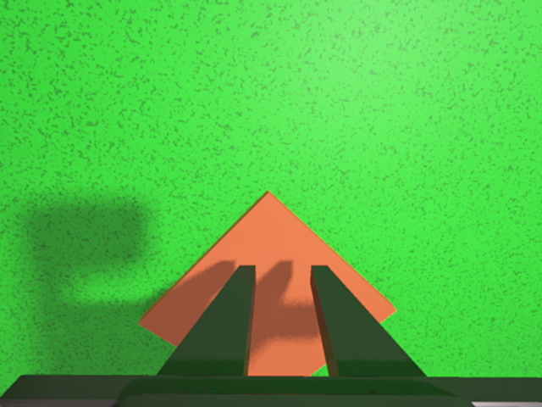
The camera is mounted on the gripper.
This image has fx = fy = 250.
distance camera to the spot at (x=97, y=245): 13.0 cm.
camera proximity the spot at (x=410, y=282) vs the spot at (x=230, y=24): The spot at (x=230, y=24).
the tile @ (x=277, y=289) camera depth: 13.7 cm.
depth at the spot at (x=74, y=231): 12.6 cm.
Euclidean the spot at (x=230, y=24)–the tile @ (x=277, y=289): 12.5 cm.
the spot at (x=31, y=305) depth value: 14.0 cm.
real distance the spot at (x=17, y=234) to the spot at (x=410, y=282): 21.0 cm.
